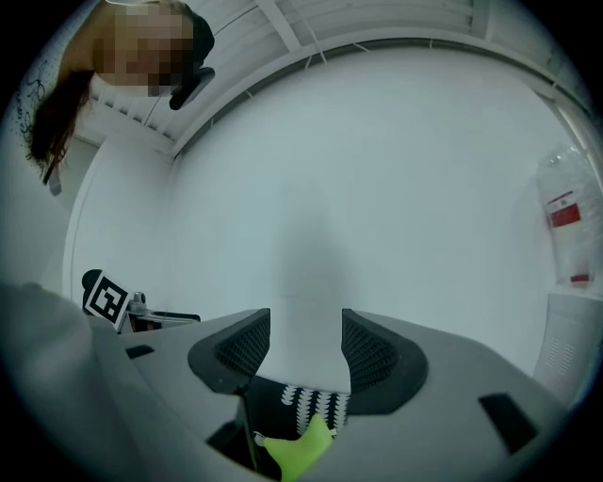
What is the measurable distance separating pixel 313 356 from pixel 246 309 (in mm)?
341

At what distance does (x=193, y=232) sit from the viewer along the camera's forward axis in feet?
2.89

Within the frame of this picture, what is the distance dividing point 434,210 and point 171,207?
2062 mm

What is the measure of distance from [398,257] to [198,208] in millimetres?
1221

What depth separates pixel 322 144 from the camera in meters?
0.56

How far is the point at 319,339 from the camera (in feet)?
1.42

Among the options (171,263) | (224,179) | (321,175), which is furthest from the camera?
(171,263)

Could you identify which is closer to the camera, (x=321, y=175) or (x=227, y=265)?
(x=321, y=175)

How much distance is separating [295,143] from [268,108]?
1.825 ft

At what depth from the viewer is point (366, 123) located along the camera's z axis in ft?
1.62

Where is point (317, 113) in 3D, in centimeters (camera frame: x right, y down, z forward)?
(7.7, -67.8, 61.4)

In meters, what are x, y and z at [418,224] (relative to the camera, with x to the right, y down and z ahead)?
(0.356, -0.049, 0.373)

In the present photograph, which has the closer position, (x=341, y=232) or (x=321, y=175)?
(x=341, y=232)

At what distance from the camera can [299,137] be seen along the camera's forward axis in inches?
24.76

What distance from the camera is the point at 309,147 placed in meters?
0.59

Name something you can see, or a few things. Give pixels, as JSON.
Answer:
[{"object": "star", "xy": [296, 442]}]

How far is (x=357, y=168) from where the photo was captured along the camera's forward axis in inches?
19.05

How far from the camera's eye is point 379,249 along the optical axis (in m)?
0.41
